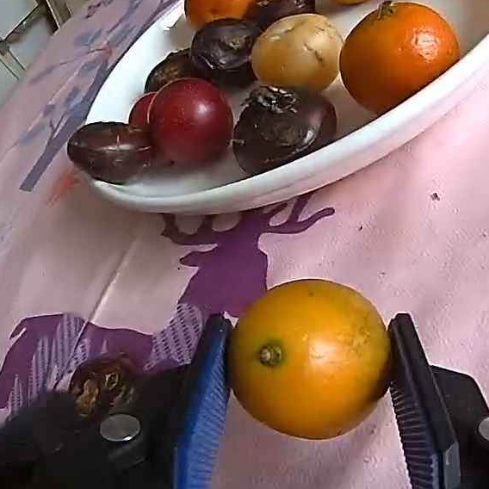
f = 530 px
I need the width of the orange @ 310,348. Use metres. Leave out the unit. 0.034
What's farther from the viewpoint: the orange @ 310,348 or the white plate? white plate
